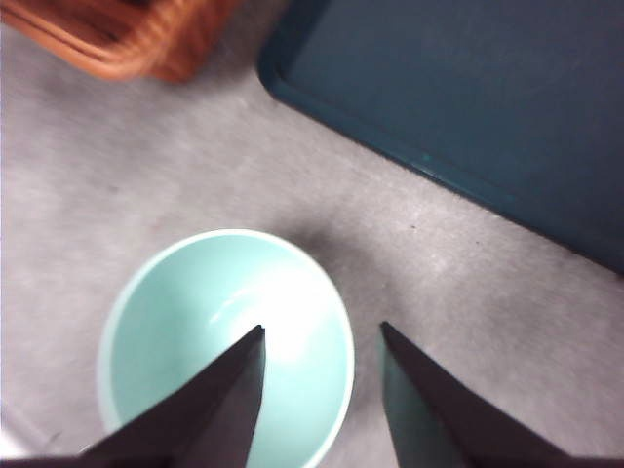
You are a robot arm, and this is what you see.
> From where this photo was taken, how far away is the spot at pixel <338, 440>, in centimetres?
23 cm
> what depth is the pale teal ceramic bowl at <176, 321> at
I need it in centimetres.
24 cm
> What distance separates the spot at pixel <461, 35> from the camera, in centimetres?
26 cm
